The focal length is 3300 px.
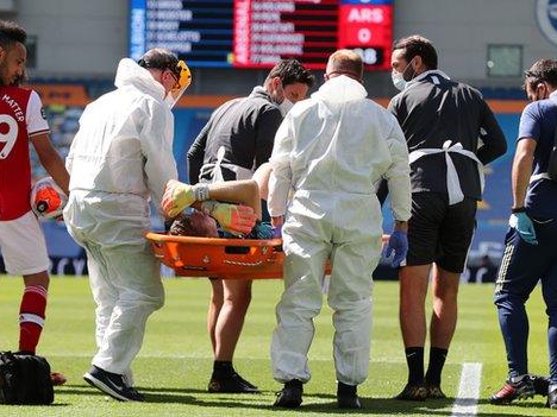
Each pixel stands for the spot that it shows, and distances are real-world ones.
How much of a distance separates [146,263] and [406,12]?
166 feet

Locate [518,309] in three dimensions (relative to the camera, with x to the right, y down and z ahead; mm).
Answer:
(1422, 600, 19576)

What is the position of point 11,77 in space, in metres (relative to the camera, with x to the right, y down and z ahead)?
(-1.63, -0.80, 20.11)

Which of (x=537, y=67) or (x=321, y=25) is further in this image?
(x=321, y=25)

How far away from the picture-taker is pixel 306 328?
18359 mm

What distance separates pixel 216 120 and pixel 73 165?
257cm

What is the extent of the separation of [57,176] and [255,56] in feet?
151

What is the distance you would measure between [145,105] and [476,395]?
10.3ft

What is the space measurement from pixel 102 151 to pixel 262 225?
1004 millimetres

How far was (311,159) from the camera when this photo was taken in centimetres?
1839

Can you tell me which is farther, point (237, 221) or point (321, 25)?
point (321, 25)

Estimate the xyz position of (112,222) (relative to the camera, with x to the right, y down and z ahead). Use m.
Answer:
(-0.94, 0.08, 18.72)

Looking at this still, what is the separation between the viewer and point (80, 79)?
235 ft

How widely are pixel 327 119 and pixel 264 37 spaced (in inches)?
1862

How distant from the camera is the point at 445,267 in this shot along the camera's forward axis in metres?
20.5

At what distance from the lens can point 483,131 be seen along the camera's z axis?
2083 centimetres

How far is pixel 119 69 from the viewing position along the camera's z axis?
19283 millimetres

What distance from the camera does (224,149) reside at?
21.2m

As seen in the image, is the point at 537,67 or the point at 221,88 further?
the point at 221,88

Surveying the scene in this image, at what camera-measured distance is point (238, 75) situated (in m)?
69.8

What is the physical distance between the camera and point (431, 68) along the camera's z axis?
2070 centimetres
